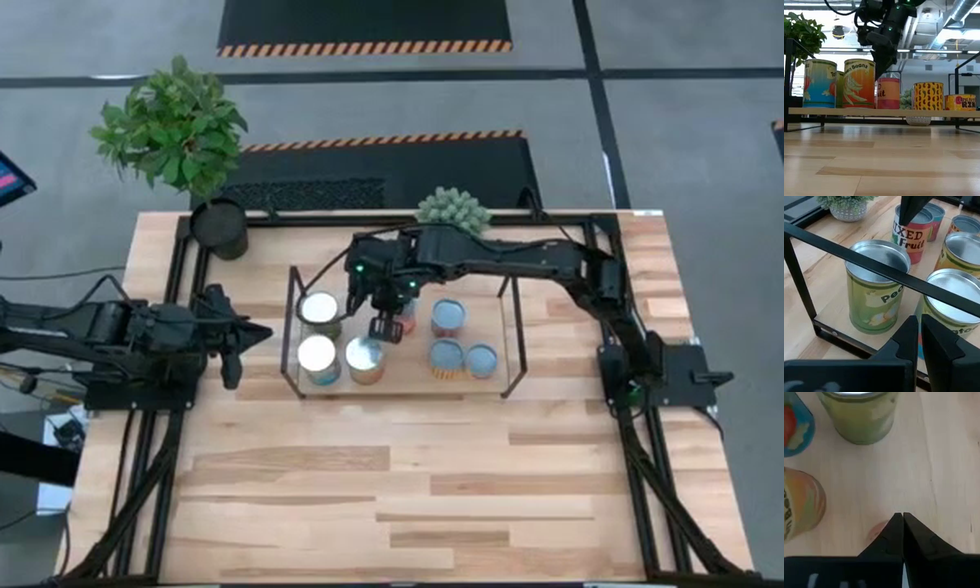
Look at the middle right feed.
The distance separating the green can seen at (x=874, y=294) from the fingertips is 0.086 m.
